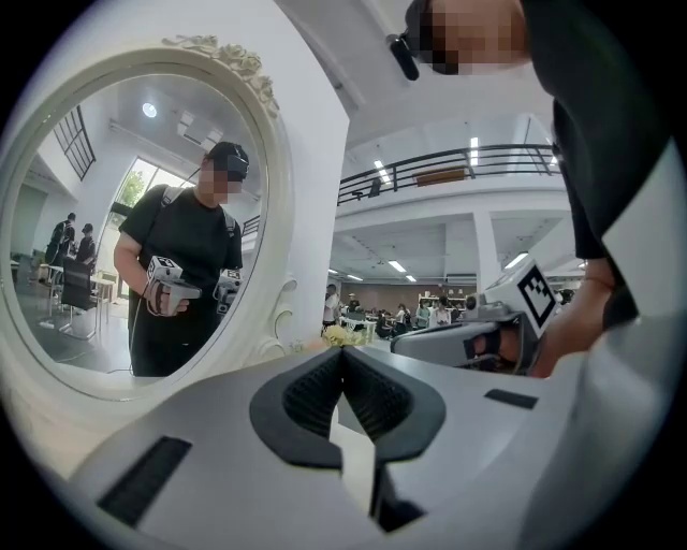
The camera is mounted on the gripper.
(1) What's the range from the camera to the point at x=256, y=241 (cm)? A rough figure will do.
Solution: 28 centimeters from the camera.
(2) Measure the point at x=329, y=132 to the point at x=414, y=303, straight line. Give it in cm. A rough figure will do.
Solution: approx 483 centimeters
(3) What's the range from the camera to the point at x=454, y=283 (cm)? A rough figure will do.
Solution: Approximately 432 centimeters.
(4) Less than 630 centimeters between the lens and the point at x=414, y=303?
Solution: yes
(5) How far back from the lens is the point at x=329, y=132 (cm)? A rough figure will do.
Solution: The depth is 49 centimeters.
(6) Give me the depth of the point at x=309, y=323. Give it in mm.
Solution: Around 410 millimeters.
